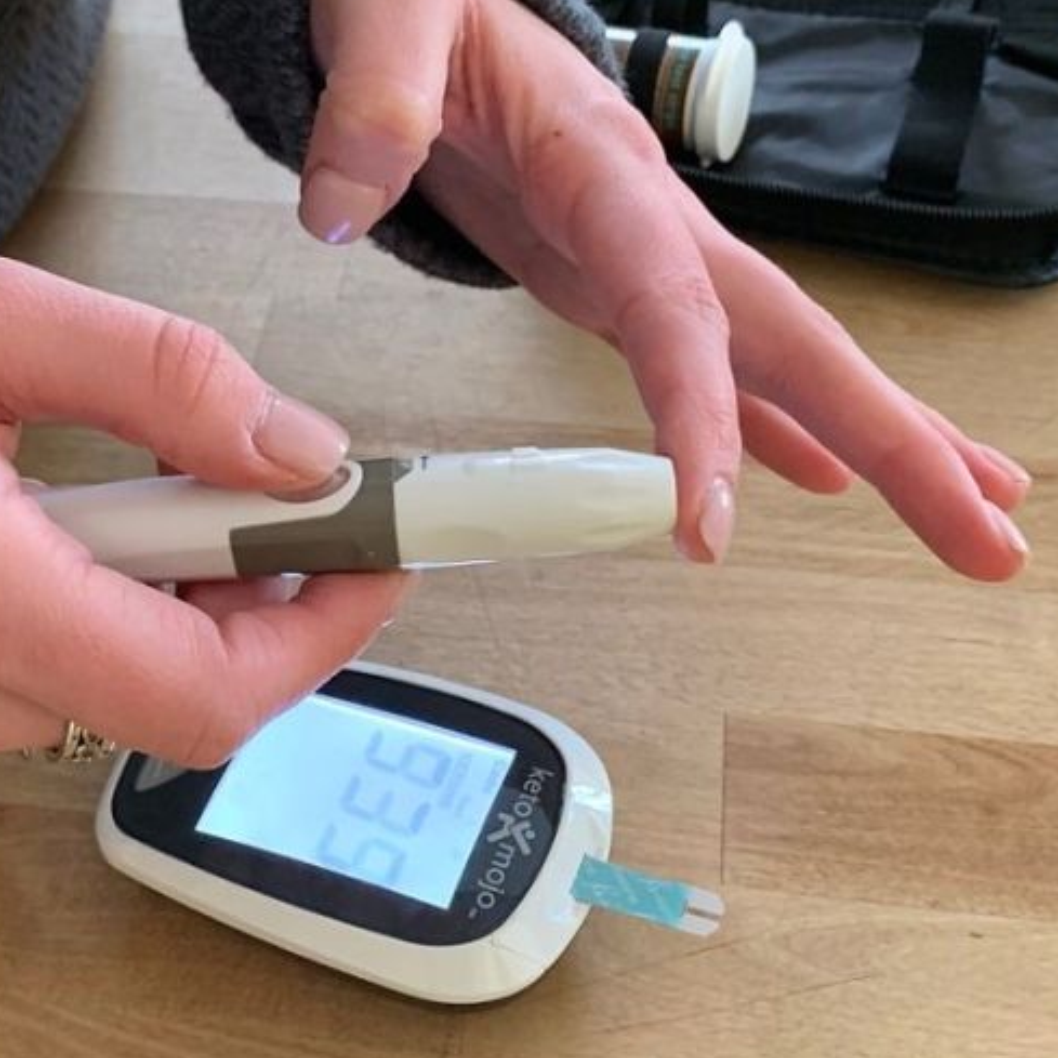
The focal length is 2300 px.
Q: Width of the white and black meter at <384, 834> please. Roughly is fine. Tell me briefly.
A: 48 millimetres
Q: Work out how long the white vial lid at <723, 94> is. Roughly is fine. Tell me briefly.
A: Roughly 28 millimetres.
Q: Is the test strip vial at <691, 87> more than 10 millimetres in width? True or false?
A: True.
